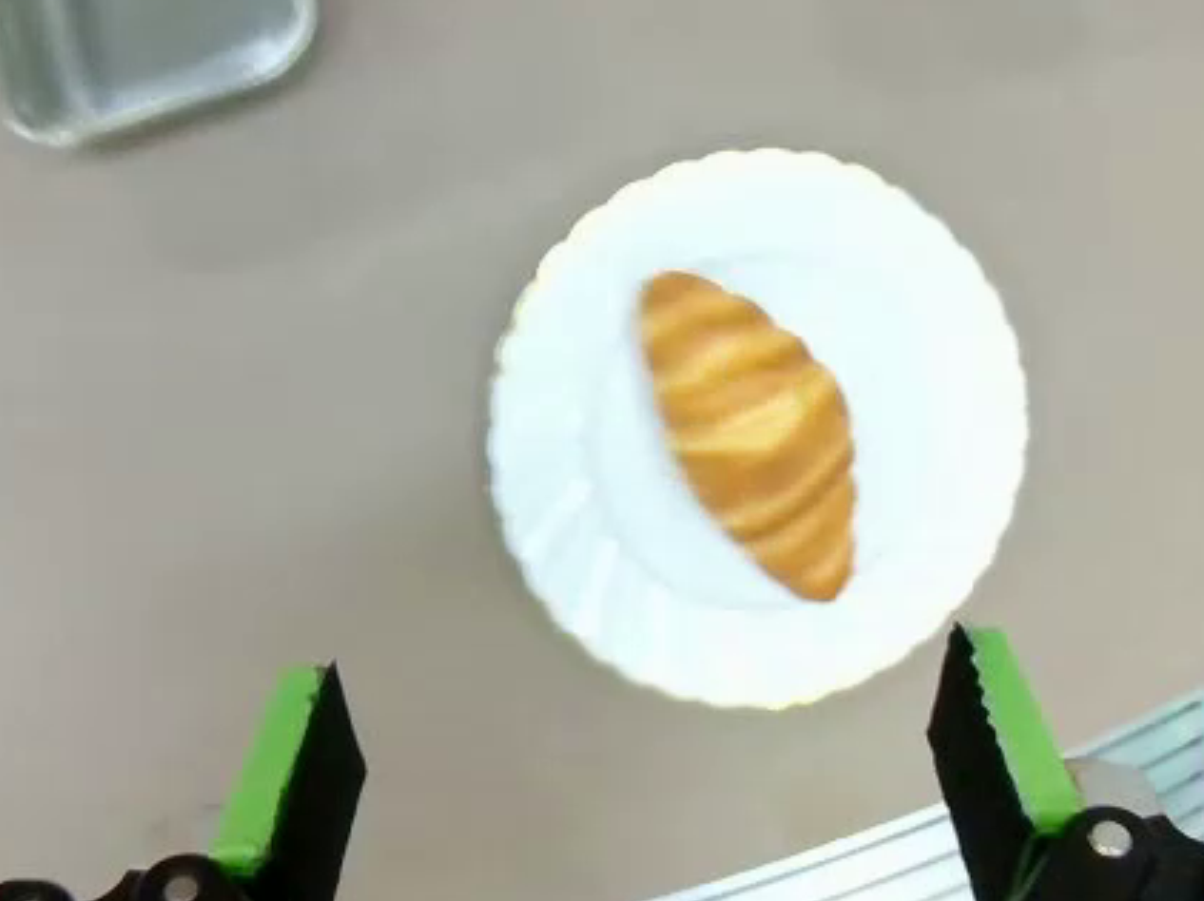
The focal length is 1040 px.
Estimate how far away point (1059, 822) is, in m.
0.09
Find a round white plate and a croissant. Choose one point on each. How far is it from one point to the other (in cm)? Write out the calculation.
Round white plate: at (811, 238), depth ≈ 40.5 cm
Croissant: at (754, 412), depth ≈ 38.0 cm
Gap in the image plane ≈ 7.5 cm
Depth gap = 40.5 - 38.0 = 2.5 cm
Distance = √(gap in the image plane² + depth gap²) = √(7.5² + 2.5²) = 7.9 cm
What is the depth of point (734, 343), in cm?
39.0
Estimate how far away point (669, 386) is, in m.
0.39
